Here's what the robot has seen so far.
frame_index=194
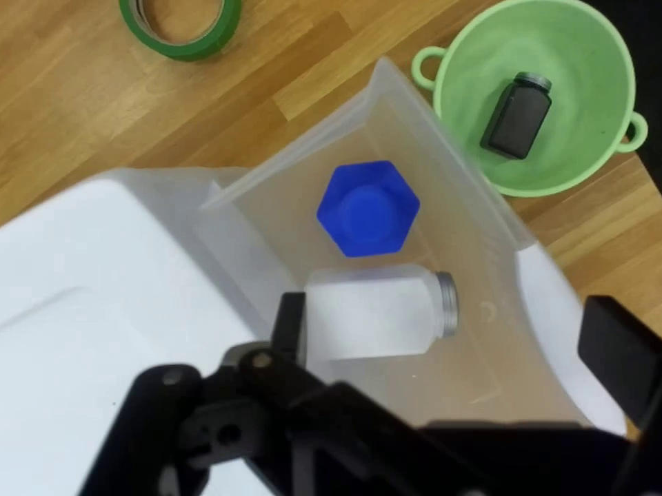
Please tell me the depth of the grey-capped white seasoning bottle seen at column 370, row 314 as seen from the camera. approx. 218 mm
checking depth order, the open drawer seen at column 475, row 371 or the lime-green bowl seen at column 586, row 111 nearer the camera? the open drawer
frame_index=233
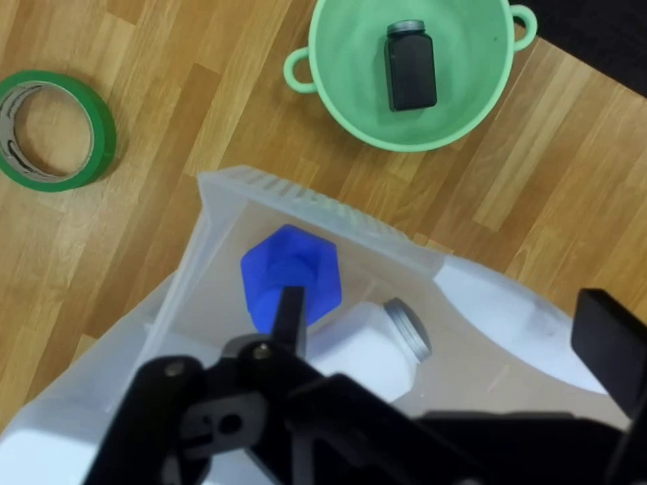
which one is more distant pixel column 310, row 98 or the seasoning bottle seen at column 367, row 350 pixel column 310, row 98
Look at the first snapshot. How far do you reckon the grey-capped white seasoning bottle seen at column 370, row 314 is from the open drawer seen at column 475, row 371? approx. 81 mm
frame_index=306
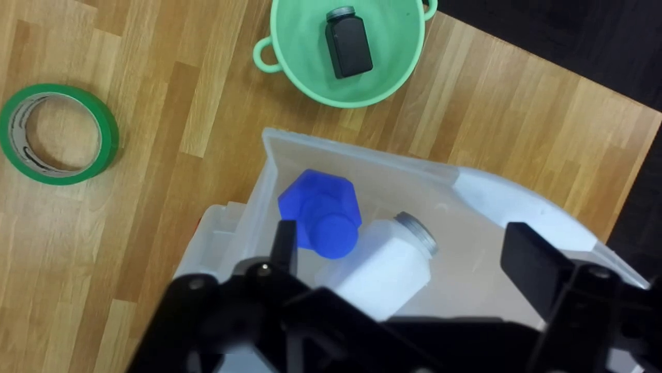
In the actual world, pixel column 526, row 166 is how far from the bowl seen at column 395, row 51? approx. 241 mm
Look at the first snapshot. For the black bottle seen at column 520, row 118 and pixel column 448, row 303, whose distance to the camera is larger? the black bottle seen at column 520, row 118
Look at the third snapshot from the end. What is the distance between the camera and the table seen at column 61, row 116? approx. 486 mm
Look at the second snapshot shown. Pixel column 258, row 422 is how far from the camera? approx. 116 mm
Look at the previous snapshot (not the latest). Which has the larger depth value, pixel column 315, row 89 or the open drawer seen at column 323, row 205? pixel column 315, row 89
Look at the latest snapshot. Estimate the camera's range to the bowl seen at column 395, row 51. approx. 430 mm
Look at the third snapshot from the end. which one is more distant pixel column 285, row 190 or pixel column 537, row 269 pixel column 285, row 190
